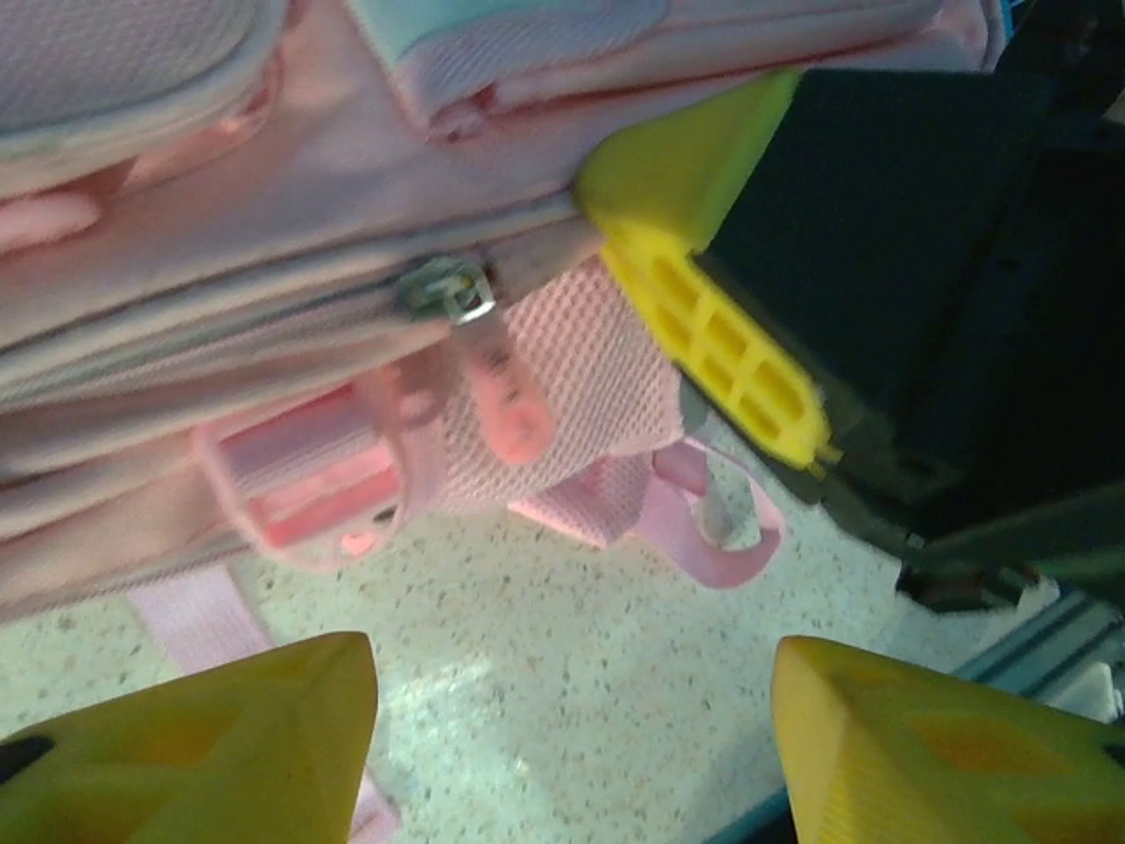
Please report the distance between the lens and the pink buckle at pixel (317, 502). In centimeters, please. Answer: Close to 12.8 cm.
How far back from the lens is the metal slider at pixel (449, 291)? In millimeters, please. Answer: 115 mm or so.
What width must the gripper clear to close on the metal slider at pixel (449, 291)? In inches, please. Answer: Just about 0.6 in.
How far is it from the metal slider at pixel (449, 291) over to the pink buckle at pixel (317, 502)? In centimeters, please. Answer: Best guess: 4.7 cm.
